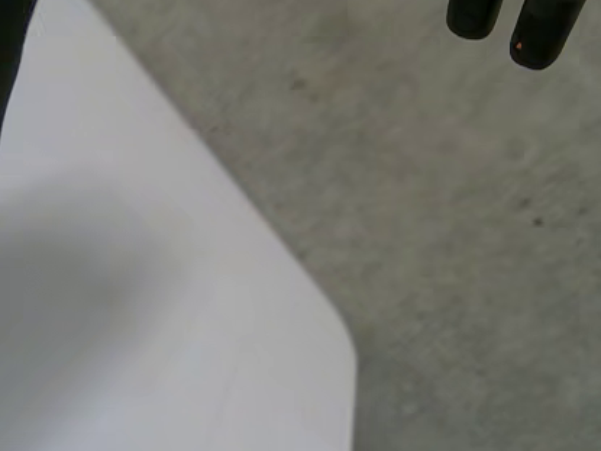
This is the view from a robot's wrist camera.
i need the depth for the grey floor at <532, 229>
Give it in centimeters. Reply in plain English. I'd say 52.8 cm.
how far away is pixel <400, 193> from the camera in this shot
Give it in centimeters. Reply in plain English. I'd say 53.2 cm.
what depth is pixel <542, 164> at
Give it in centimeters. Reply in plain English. Around 50.5 cm.
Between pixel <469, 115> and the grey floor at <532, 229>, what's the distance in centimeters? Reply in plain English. I get 12.4 cm.
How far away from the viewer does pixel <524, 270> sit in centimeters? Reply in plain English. Looks like 54.4 cm.
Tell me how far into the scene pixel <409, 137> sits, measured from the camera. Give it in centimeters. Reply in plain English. Close to 51.1 cm.
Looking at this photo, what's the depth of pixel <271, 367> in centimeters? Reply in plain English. That's 40.8 cm.
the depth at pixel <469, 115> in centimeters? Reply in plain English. I'd say 49.7 cm.
